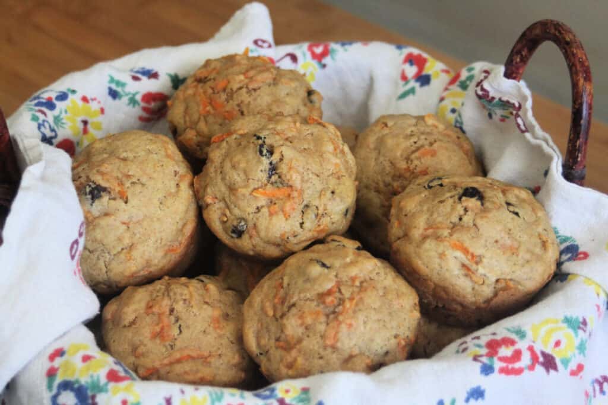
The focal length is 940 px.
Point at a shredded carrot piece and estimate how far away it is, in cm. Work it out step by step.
Pixel: (176, 359)
Edge pixels: (139, 375), (208, 351)
Size in the image = sqrt((208 - 139)**2 + (375 - 351)**2) = 73 px
Physical size ~ 2.9 cm
Distance from the camera = focal length * physical size / size in the image = 940 * 2.9 / 73 = 37.3 cm
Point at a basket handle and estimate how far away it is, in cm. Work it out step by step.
Pixel: (576, 81)
Edge pixels: (540, 21), (582, 184)
Size in the image = sqrt((582 - 540)**2 + (184 - 21)**2) = 168 px
Physical size ~ 7.4 cm
Distance from the camera = focal length * physical size / size in the image = 940 * 7.4 / 168 = 41.4 cm
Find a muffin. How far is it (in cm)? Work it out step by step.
Pixel: (329, 313)
Edge pixels: (243, 328), (417, 299)
Size in the image = sqrt((417 - 243)**2 + (328 - 299)**2) = 176 px
Physical size ~ 7.0 cm
Distance from the camera = focal length * physical size / size in the image = 940 * 7.0 / 176 = 37.4 cm
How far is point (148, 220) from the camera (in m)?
0.401
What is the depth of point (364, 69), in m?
0.524
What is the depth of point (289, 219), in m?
0.394
